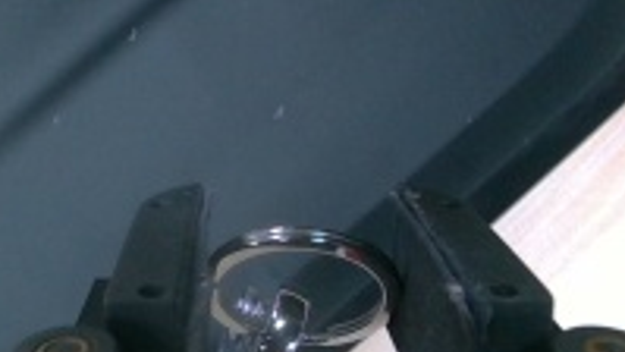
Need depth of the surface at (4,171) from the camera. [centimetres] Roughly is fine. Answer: Close to 19 centimetres.
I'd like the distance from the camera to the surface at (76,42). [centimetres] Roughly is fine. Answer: 19 centimetres.
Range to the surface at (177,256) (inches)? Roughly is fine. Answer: The depth is 3 inches.
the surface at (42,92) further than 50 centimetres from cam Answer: no
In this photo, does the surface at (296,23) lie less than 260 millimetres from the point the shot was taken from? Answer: yes
